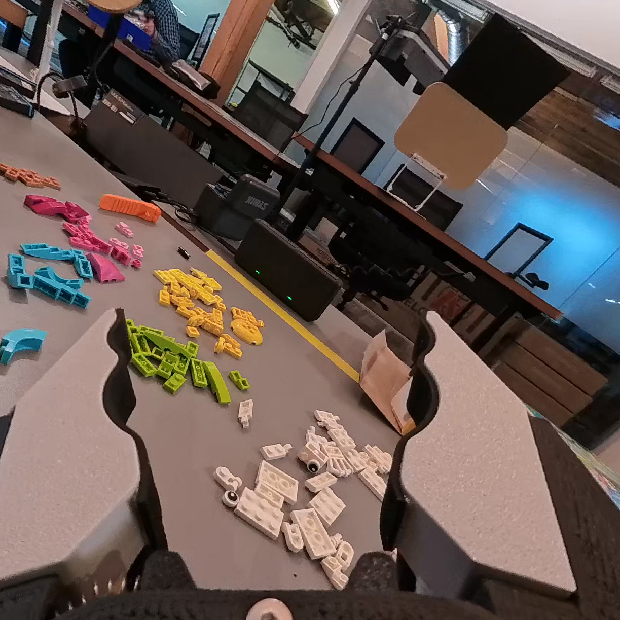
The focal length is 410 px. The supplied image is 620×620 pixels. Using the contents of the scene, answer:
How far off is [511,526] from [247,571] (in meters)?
0.14

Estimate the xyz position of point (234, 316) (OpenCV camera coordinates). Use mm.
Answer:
(-69, 7, 362)

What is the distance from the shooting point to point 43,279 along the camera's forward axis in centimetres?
23.3

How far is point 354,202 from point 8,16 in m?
1.23

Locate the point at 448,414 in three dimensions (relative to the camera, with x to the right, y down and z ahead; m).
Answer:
(0.029, 0.023, 0.088)

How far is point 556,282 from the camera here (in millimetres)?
3527

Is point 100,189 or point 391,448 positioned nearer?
point 391,448

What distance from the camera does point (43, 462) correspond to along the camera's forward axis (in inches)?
2.77

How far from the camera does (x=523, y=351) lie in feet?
11.86

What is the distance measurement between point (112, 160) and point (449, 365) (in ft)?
2.18

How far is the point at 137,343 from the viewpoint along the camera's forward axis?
239mm

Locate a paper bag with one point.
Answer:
[387,371]

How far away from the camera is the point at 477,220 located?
3.74 meters

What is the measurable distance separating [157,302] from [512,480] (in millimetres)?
281

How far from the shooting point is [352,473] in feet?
0.89

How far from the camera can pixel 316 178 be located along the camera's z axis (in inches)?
68.84
